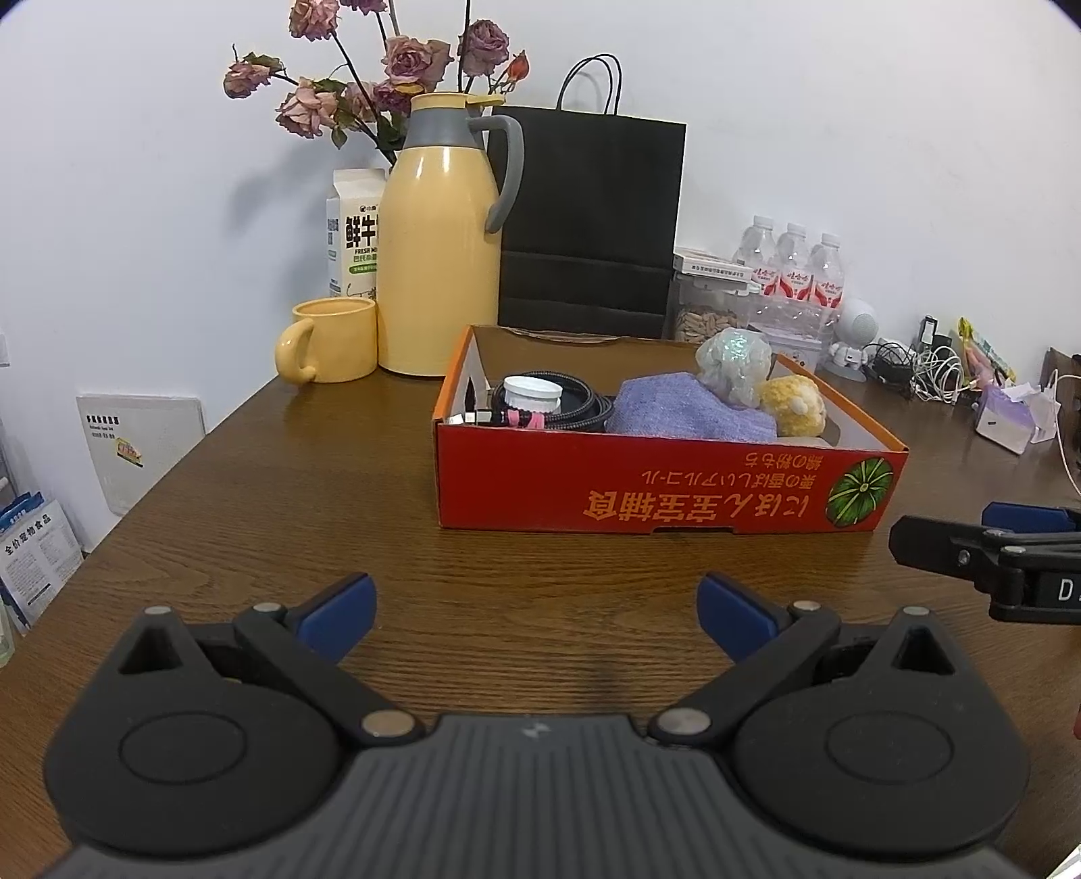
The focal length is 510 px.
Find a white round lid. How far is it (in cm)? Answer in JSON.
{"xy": [523, 386], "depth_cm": 34.5}
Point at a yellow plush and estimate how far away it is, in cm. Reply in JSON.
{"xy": [794, 401], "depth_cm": 35.2}
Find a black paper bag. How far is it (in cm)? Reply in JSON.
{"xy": [591, 224], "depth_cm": 60.1}
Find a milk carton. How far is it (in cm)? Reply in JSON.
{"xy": [358, 187], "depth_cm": 52.5}
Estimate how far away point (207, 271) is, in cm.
71.4
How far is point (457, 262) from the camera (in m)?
0.488
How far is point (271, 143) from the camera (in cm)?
62.2
